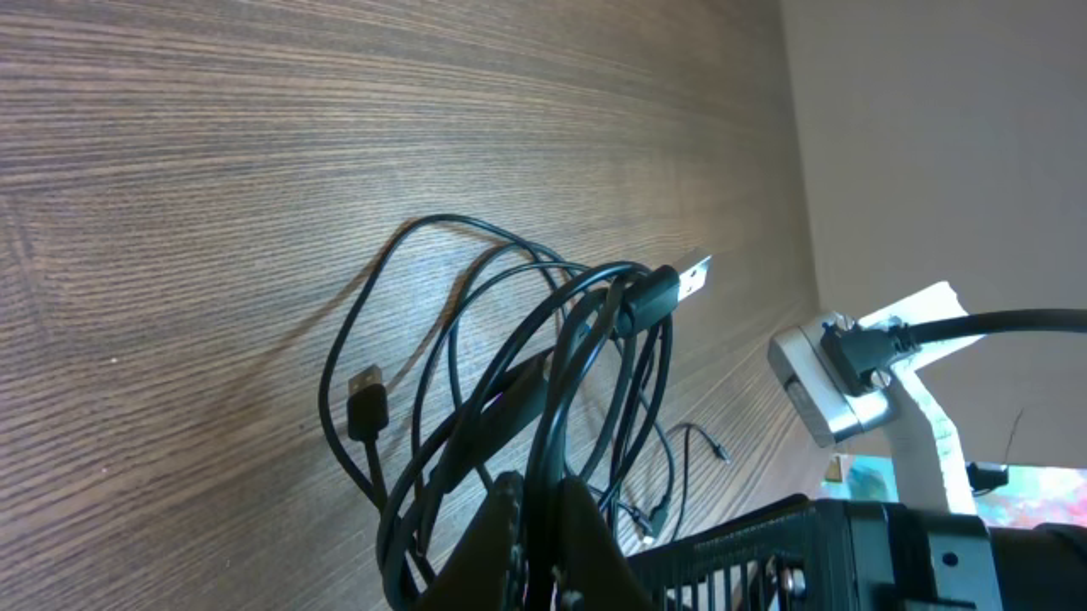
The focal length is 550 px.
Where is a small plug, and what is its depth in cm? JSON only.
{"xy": [367, 397], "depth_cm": 23.5}
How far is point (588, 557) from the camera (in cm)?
6.4
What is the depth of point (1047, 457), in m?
0.744
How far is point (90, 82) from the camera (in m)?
0.168
